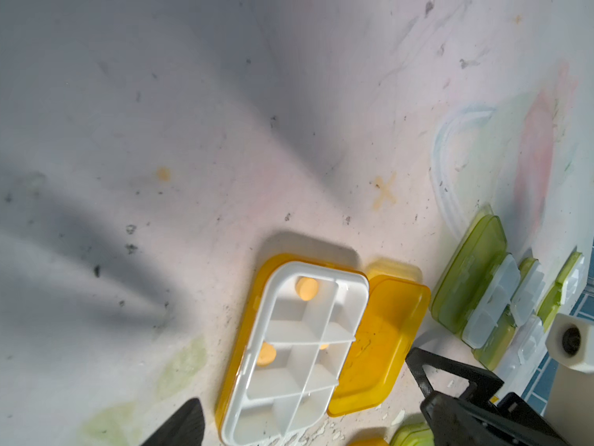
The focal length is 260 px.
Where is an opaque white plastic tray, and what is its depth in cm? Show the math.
Location: (280, 398)
Edge pixels: (271, 436), (324, 267)
Apparent size = √((324 − 271)² + (436 − 267)²) = 177 px
Actual size ≈ 10.2 cm
Distance from the camera = focal length × actual size ÷ apparent size = 260 × 10.2 ÷ 177 = 15.0 cm
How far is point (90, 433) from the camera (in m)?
0.104
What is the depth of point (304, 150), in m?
0.116
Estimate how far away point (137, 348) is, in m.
0.103
